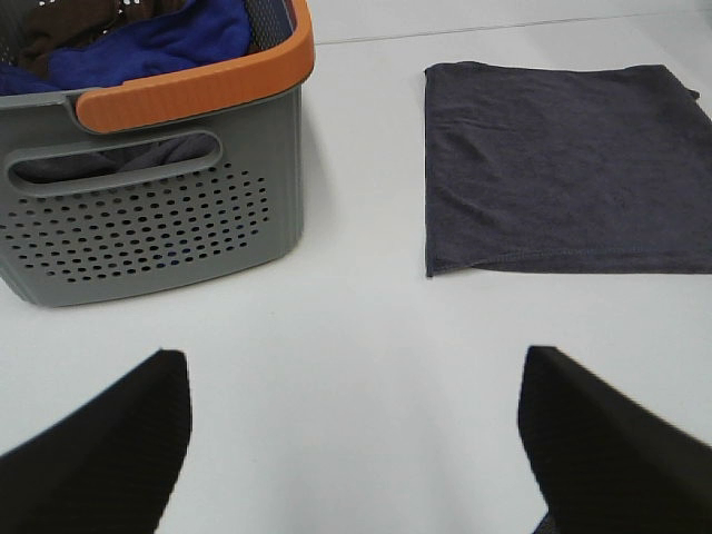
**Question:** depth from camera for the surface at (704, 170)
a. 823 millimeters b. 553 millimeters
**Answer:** b

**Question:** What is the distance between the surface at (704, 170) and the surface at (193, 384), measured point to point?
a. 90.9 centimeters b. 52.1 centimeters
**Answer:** b

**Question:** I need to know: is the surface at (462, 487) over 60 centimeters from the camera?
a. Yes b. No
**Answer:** b

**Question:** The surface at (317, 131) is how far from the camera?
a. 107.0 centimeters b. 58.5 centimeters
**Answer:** b

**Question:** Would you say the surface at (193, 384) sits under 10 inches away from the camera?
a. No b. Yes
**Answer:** a

